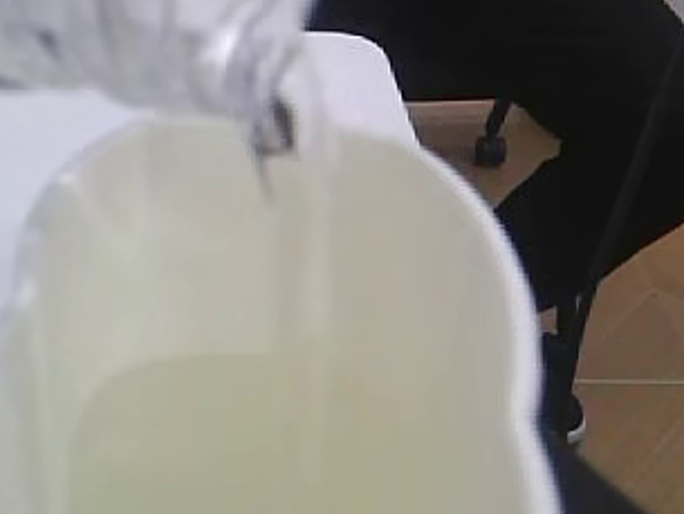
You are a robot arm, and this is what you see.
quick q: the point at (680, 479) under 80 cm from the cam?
No
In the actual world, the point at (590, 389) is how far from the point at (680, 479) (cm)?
Approximately 15.2 cm.
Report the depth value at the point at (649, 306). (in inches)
Looks like 61.3 in.
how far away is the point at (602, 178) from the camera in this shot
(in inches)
Looks like 48.2 in.
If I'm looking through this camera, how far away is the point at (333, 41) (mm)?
Its depth is about 661 mm.
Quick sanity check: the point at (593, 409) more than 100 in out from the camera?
No
